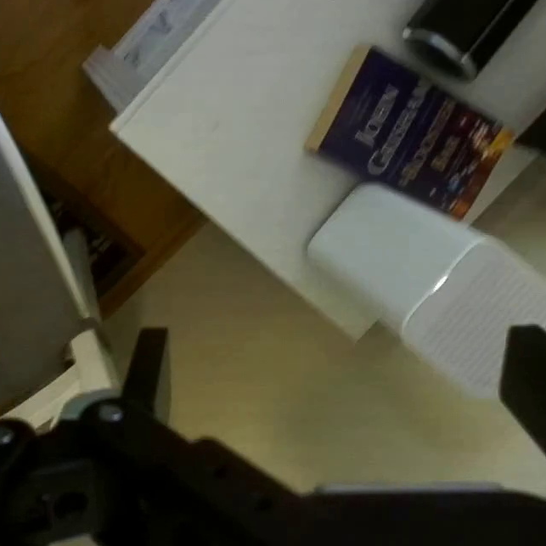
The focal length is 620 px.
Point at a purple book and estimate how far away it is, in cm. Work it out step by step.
Position in the image: (398, 132)
Edges: (384, 182), (437, 87)
Size in pixels = sqrt((437 - 384)^2 + (182 - 87)^2) = 109 px
Real size: about 9.9 cm
Distance = focal length * real size / size in pixels = 620 * 9.9 / 109 = 56.3 cm
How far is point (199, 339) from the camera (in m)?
1.01
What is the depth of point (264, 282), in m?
0.98
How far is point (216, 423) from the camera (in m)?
0.85
